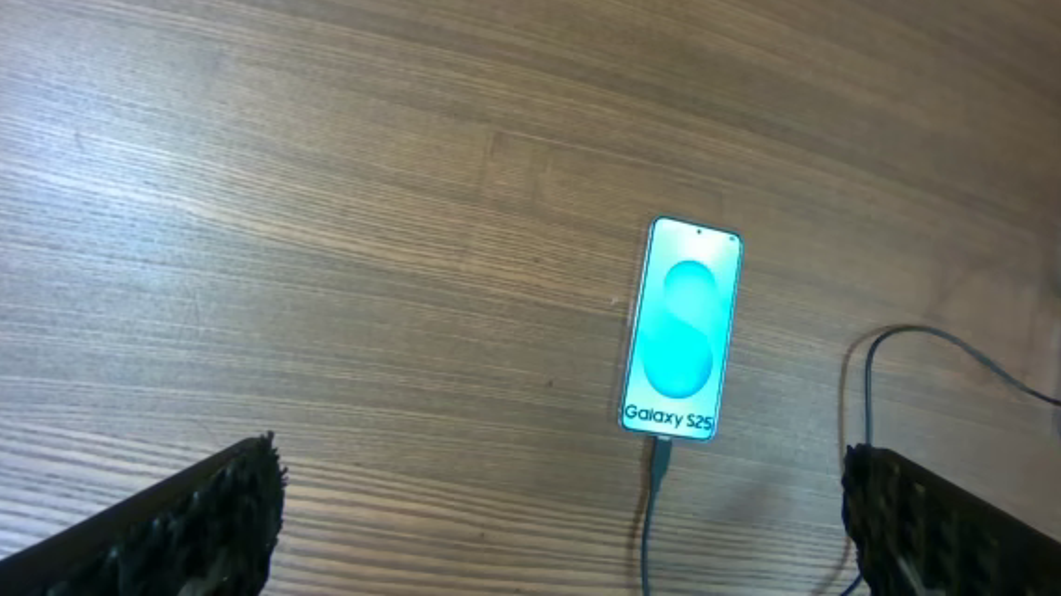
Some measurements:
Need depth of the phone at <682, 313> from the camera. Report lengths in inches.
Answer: 16.4 in.
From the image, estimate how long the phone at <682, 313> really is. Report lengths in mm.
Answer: 145 mm.
